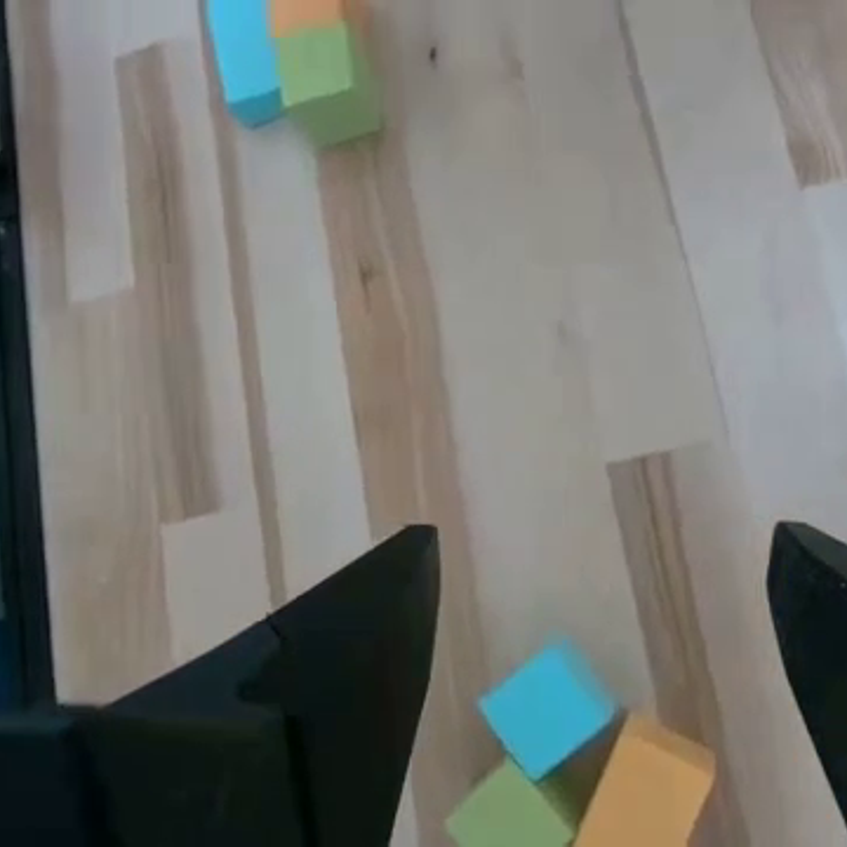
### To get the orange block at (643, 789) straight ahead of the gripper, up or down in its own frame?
Down

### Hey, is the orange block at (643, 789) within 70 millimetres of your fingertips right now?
No

